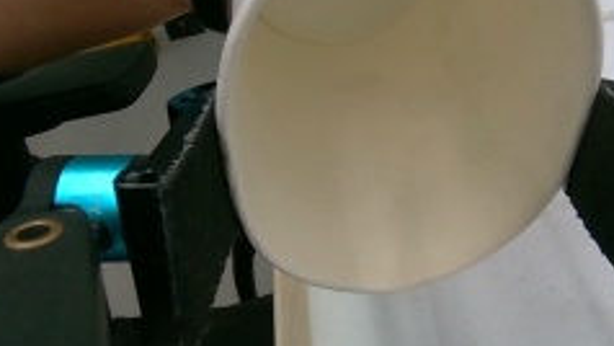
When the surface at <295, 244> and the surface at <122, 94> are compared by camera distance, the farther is the surface at <122, 94>.
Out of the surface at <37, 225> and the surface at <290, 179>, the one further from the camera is the surface at <290, 179>.
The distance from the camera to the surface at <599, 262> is 22 cm.
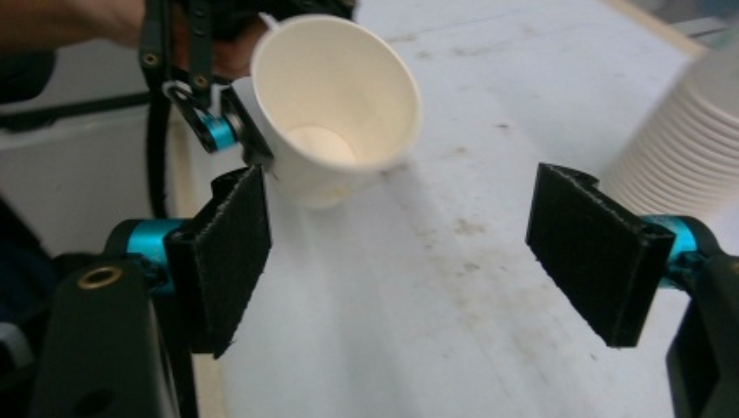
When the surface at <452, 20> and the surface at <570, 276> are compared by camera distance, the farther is the surface at <452, 20>.
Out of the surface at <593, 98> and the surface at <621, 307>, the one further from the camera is the surface at <593, 98>.
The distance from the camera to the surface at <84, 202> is 109 cm.
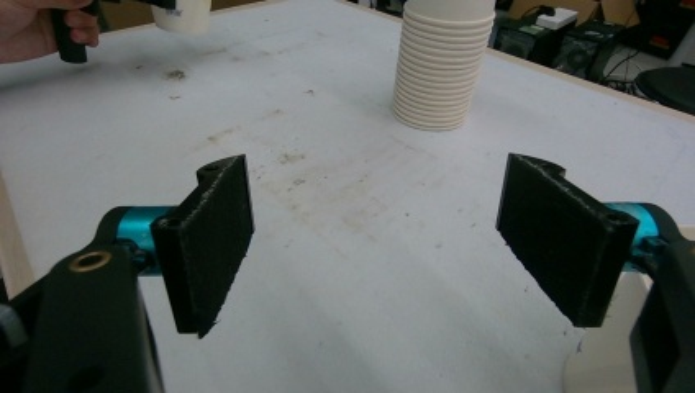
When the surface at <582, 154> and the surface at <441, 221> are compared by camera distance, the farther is the surface at <582, 154>.
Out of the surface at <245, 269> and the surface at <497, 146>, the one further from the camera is the surface at <497, 146>.
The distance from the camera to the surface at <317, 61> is 43 cm.
